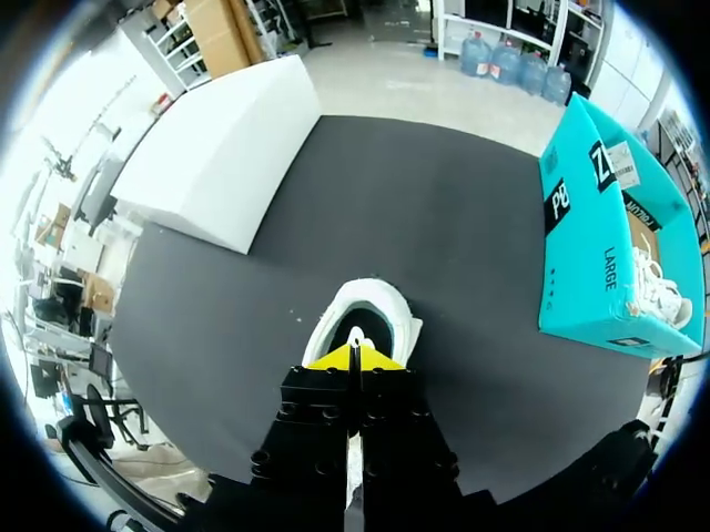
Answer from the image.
**Question:** What's the depth of the surface at 175,178 in this frame? In cm, please. Number only.
**Answer:** 20.2

**Question:** Camera distance of the surface at 308,134? In cm, please. Number only.
**Answer:** 37.8

**Question:** How far from the camera would you say the surface at 234,331 is? In cm, please. Number only.
**Answer:** 28.0

**Question:** distance camera the surface at 305,139
In cm, please. Number only.
**Answer:** 37.5

**Question:** Could you check which is nearer to the camera, the surface at 494,426 or the surface at 241,302?
**Answer:** surface at 494,426

**Question:** Depth estimate for the surface at 164,170, please. In cm, please. Number only.
**Answer:** 22.0

**Question:** Checking: how far is the surface at 164,170 from the surface at 234,331? In cm, please. Number only.
**Answer:** 24.6

